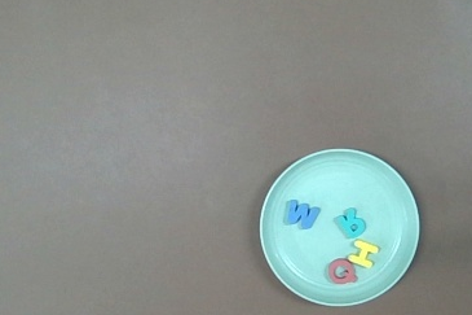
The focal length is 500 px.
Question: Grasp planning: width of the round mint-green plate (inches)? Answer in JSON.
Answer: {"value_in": 7.8}

